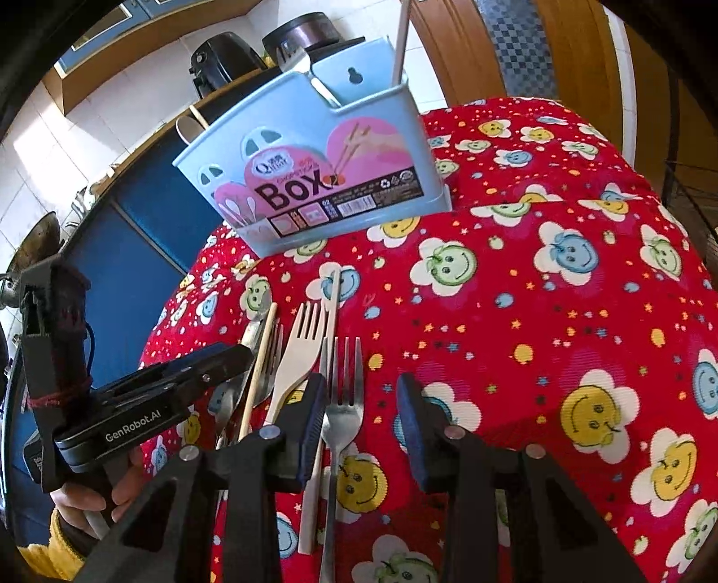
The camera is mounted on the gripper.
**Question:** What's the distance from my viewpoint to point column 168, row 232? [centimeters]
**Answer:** Looks like 51.9 cm.

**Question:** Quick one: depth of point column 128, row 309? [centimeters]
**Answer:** I'd estimate 47.0 cm.

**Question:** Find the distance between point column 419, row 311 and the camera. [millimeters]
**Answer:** Point column 419, row 311 sits about 145 mm away.

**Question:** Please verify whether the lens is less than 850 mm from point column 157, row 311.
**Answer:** yep

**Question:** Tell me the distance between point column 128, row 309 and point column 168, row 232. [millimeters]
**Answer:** Looks like 205 mm.

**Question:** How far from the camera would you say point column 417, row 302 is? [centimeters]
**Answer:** 14.9 cm.

